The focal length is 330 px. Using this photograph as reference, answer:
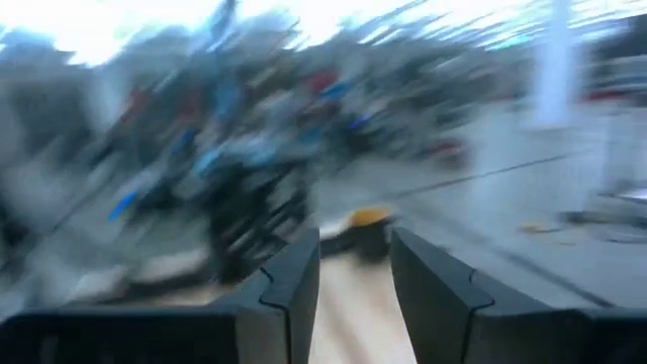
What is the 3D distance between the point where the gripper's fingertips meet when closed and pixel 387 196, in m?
3.623

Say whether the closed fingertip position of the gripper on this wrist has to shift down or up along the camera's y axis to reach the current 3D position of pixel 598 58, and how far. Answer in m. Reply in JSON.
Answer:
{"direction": "up", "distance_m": 1.256}

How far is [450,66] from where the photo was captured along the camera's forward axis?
3926 mm

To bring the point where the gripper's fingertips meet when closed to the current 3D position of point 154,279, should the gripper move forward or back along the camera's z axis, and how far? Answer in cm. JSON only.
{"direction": "forward", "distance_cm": 63.5}

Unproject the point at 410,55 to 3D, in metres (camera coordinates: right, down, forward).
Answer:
(0.970, -1.477, 3.761)

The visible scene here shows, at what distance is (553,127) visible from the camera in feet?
11.904

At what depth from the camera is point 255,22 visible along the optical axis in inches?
105.83

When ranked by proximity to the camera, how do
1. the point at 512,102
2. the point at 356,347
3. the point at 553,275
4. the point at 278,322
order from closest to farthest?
the point at 278,322 → the point at 356,347 → the point at 553,275 → the point at 512,102

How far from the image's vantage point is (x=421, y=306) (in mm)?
81

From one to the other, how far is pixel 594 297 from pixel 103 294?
8.011 feet

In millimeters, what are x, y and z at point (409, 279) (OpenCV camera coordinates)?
(22, 25, 88)

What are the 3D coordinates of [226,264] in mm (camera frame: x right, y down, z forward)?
(-217, 175, 716)

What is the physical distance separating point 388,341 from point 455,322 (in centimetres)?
52.5

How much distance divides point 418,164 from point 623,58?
2193 mm

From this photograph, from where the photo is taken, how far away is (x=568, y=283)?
2033 millimetres

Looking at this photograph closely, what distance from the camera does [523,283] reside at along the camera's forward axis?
81.65 inches

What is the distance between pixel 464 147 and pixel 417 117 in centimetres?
72.3

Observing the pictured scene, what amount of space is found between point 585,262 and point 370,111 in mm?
2376

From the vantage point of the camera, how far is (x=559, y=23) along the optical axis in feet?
11.020

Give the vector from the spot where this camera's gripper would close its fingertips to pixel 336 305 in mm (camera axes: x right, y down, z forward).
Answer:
(8, 215, 521)

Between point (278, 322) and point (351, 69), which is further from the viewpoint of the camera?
point (351, 69)

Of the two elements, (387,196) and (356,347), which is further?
(387,196)

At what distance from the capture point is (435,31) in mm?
3781

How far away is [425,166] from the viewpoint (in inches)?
165.40

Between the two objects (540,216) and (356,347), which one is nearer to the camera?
(356,347)

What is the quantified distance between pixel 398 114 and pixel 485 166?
1.245 metres

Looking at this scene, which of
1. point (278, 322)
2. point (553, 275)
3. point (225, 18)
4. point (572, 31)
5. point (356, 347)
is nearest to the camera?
point (278, 322)
